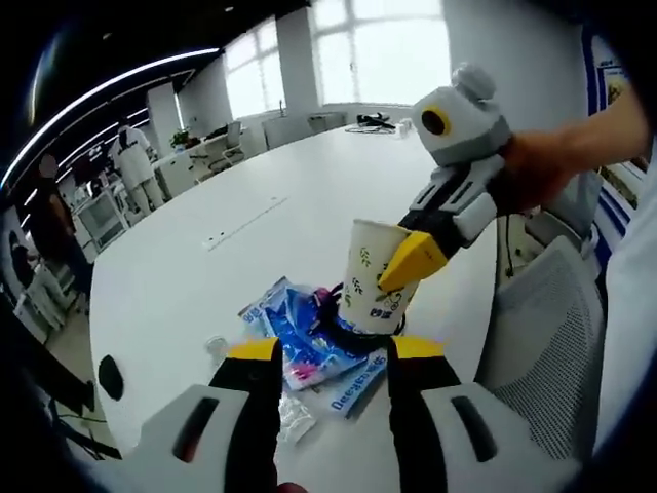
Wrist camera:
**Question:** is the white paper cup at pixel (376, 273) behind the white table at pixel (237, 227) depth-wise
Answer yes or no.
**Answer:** no

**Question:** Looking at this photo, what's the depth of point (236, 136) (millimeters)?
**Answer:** Point (236, 136) sits about 2597 mm away.

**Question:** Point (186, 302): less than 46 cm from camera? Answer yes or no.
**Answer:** yes

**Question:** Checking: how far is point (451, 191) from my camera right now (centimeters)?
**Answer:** 15.8 cm.

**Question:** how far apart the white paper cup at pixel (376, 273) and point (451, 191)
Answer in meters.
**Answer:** They're about 0.094 m apart.

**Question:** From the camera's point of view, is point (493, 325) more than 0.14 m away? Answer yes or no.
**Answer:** yes

